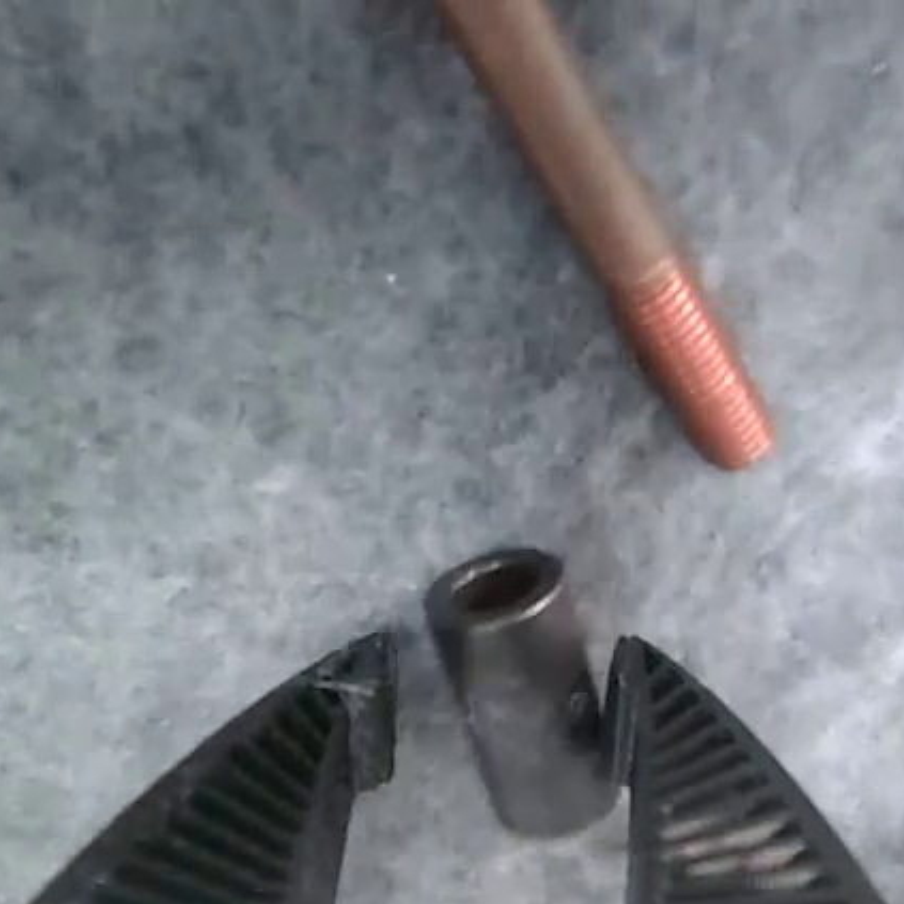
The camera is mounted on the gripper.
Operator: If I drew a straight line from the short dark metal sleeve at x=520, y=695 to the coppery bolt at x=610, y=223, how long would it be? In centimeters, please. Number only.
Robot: 5.8
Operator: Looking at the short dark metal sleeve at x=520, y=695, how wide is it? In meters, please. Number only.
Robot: 0.018
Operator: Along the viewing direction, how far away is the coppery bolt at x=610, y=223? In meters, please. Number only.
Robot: 0.112
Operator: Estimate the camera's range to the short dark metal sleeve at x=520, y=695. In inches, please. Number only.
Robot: 4.7
